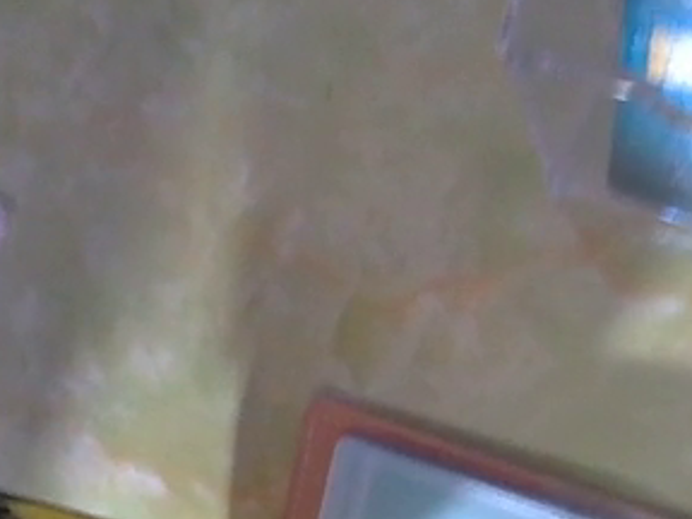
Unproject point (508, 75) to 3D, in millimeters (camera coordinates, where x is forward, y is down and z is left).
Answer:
(196, -37, -33)

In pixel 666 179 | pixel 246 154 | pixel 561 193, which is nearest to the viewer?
pixel 666 179

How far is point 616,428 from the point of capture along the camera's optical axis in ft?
0.579

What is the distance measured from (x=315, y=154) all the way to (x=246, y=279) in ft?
0.112

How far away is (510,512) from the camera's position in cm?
17.4

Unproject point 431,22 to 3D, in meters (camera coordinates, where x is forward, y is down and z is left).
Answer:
(0.206, -0.050, -0.018)

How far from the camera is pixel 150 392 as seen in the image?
23.9 cm

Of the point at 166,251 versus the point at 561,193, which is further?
the point at 166,251

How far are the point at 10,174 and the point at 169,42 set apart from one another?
6.6 cm

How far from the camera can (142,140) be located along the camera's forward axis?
24.7 cm

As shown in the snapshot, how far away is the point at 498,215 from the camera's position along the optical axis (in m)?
0.194

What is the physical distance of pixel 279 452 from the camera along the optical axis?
0.217 meters

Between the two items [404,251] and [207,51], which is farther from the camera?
[207,51]

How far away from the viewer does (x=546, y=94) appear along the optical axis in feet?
0.594

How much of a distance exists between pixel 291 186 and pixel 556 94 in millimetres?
71

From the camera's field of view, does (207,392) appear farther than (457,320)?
Yes

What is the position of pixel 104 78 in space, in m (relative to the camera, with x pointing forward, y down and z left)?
(0.257, -0.048, 0.064)

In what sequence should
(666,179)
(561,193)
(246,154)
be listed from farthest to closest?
(246,154), (561,193), (666,179)

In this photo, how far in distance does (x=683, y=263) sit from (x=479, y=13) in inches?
2.67

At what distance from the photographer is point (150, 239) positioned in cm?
24.3

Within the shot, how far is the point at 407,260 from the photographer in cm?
20.4

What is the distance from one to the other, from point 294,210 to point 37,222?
0.286 ft

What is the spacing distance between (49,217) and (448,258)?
0.123 m
